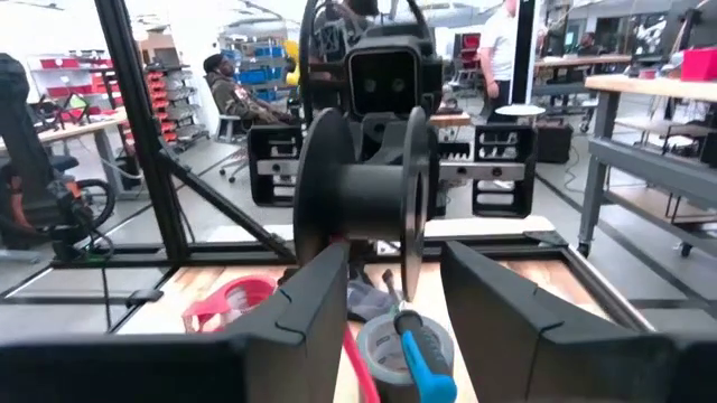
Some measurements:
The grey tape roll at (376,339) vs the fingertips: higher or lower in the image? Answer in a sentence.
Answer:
In the image, the grey tape roll at (376,339) appears lower than the fingertips.
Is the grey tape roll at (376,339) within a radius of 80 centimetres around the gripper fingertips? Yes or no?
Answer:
yes
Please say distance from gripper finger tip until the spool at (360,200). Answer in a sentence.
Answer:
Distance from the claw tips to the spool at (360,200) is estimated at 2.6 centimetres.
